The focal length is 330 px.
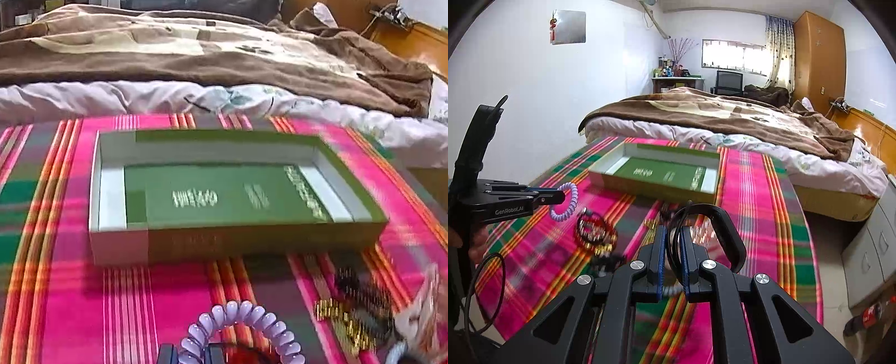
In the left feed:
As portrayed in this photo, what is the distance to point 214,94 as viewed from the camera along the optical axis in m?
0.69

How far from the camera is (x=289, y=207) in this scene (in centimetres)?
31.0

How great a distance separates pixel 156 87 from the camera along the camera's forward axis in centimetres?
66.8

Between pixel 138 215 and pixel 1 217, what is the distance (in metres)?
0.12

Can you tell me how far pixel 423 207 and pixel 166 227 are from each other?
1.096ft

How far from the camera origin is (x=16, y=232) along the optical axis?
0.23 m

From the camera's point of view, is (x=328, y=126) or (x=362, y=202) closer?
(x=362, y=202)

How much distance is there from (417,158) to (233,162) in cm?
71.3

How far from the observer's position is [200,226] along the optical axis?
0.714 feet

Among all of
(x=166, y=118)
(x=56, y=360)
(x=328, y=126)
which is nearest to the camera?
(x=56, y=360)

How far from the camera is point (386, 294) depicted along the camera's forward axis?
23.9cm

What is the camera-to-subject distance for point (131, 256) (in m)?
0.22

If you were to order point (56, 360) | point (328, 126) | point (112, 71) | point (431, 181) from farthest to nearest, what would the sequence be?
point (431, 181)
point (112, 71)
point (328, 126)
point (56, 360)

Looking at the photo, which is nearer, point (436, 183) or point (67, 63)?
point (67, 63)

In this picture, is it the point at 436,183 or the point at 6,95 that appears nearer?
the point at 6,95

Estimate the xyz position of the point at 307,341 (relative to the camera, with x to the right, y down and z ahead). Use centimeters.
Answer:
(5.7, 10.1, 19.5)

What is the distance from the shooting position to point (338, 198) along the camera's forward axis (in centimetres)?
33.8

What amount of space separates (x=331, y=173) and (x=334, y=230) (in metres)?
0.11

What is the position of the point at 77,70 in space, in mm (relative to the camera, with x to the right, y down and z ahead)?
(-320, -273, 685)

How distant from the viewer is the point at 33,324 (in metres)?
0.17

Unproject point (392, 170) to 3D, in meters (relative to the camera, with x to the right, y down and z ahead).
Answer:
(0.240, -0.029, 0.437)

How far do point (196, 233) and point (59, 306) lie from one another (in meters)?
0.10

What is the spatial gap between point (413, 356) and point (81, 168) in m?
0.34
